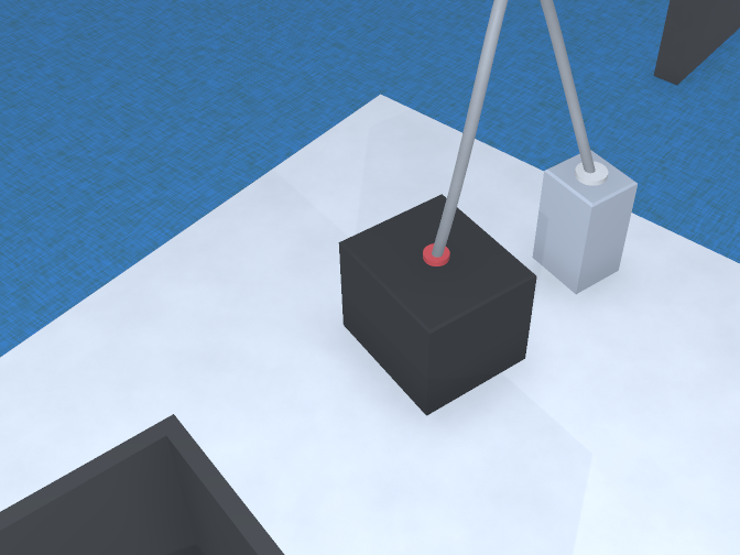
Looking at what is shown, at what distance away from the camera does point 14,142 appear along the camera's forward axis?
100.50 inches

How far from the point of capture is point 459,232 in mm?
801

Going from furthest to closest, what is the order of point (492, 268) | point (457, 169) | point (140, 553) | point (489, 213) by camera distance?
point (489, 213), point (492, 268), point (457, 169), point (140, 553)

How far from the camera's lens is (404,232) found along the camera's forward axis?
0.802 metres

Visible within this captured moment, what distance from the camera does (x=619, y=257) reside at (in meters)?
0.895

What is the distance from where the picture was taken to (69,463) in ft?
2.536

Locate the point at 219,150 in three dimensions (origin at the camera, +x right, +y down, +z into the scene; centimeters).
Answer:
(-38.0, -32.2, 251.6)

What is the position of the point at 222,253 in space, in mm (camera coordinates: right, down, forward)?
(-139, -22, 938)

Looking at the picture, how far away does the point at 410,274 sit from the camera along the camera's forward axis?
76.8 centimetres

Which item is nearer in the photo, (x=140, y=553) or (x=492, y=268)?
(x=140, y=553)

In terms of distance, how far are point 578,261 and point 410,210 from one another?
16.1 centimetres

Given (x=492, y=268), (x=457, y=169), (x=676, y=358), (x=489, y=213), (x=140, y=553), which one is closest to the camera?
(x=140, y=553)

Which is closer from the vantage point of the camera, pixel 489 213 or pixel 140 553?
pixel 140 553

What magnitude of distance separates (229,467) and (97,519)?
0.189 metres

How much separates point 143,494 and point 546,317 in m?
0.411

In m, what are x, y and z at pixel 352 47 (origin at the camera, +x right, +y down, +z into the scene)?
(-0.049, -0.661, 2.849)

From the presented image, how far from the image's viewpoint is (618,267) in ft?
2.971

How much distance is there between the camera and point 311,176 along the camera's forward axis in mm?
1018

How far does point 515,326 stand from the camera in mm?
795

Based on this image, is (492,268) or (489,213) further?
(489,213)

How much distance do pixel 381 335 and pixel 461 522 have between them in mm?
165

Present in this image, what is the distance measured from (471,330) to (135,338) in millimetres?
301

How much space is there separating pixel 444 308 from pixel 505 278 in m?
0.059
